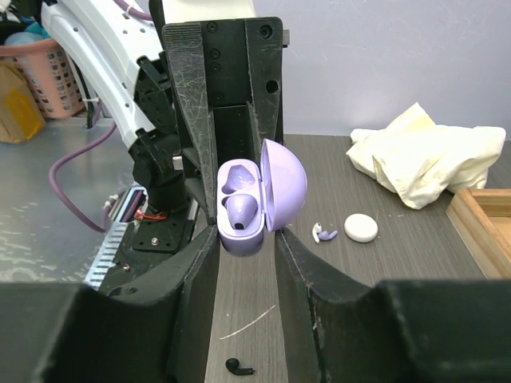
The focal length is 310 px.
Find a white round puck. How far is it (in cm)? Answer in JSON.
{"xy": [361, 227], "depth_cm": 46.9}
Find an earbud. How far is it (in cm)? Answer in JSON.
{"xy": [233, 363], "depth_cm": 33.9}
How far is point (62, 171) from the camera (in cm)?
60.1
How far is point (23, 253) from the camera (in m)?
0.455
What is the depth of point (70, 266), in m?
0.438
